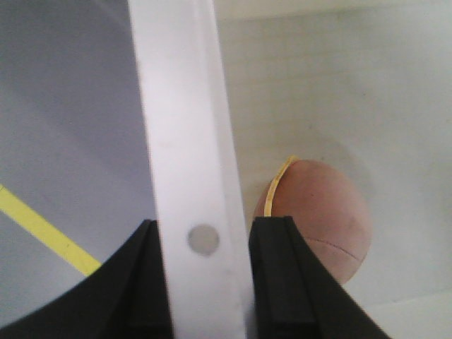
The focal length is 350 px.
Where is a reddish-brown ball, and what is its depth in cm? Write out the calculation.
Pixel: (321, 212)
Edges: (286, 172), (366, 253)
Apparent span = √((366 - 286)² + (253 - 172)²) = 114 px
Actual span ≈ 7.2 cm
Distance = focal length × actual span / apparent span = 350 × 7.2 / 114 = 22.1 cm
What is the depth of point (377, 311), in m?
0.30
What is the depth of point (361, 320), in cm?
6.9
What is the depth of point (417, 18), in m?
0.32
